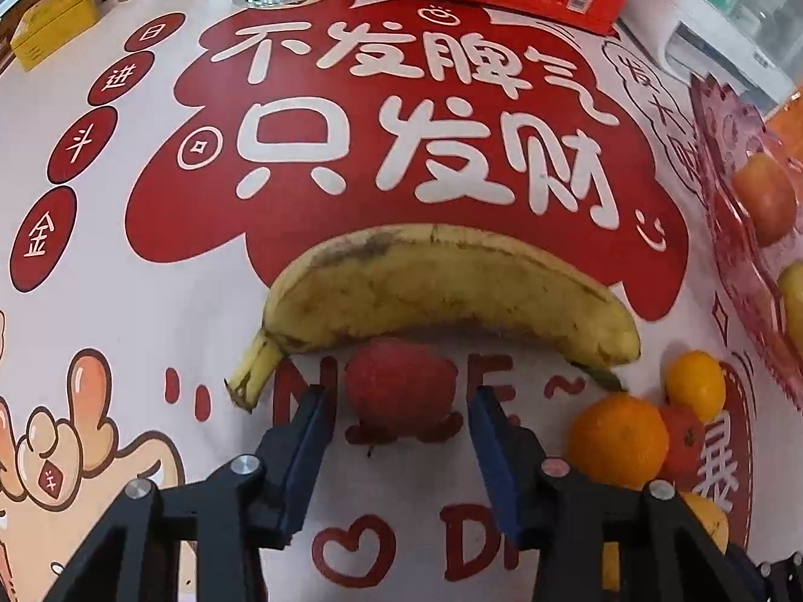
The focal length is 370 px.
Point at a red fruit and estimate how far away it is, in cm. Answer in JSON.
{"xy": [398, 385], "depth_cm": 10.8}
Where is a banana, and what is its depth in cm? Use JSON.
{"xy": [354, 287], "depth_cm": 11.1}
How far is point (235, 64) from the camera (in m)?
0.185
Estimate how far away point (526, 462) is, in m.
0.079
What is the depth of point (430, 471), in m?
0.124
